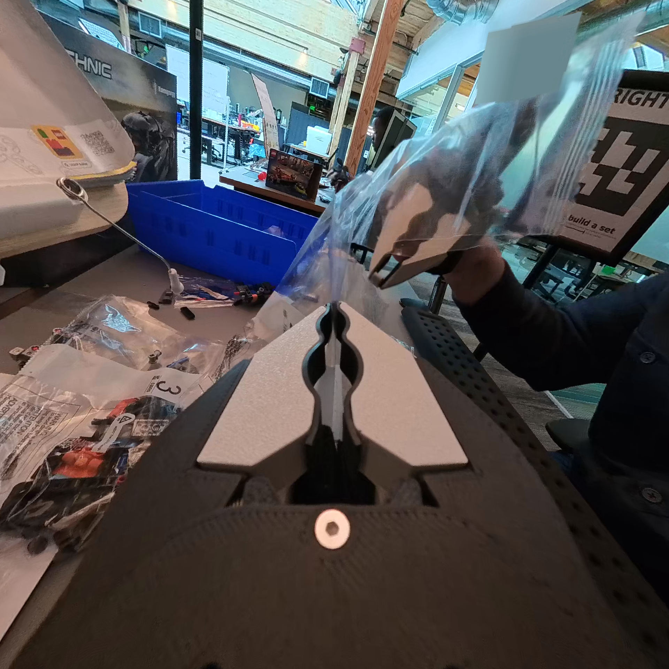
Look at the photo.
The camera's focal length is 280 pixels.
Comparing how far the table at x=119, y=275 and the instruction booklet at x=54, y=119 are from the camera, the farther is the table.
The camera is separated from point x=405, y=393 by 3.2 inches.
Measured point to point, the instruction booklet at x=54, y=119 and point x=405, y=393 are 9.2 inches apart.
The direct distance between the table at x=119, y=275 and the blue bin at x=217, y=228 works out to 6.0 inches.
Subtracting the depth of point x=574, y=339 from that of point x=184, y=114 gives 159.4 inches.
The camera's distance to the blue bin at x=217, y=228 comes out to 16.8 inches.
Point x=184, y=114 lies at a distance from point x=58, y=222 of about 234.9 inches.
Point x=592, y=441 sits 15.7 inches from the camera.
